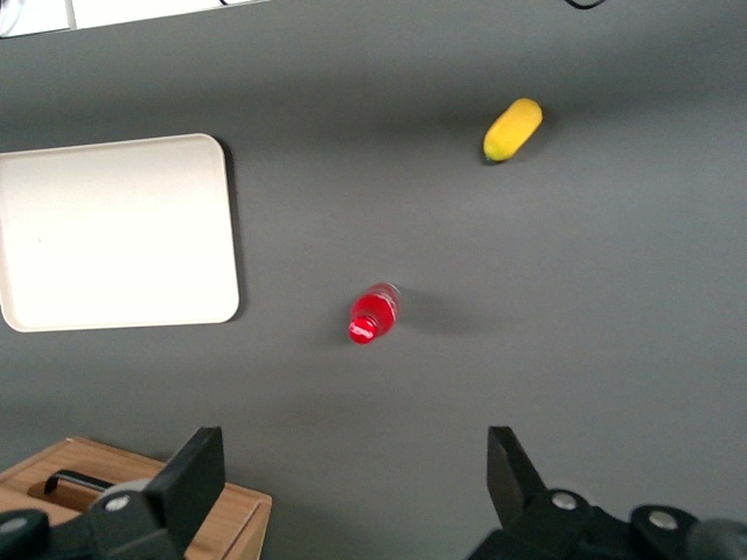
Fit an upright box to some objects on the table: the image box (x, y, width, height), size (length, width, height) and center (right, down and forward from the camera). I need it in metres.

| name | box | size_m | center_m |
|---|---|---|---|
| red bottle | [348, 284, 52, 60] | [0.045, 0.043, 0.185] | [0.006, 0.033, 0.538] |
| yellow mango | [483, 98, 60, 64] | [0.080, 0.044, 0.048] | [0.172, -0.186, 0.563] |

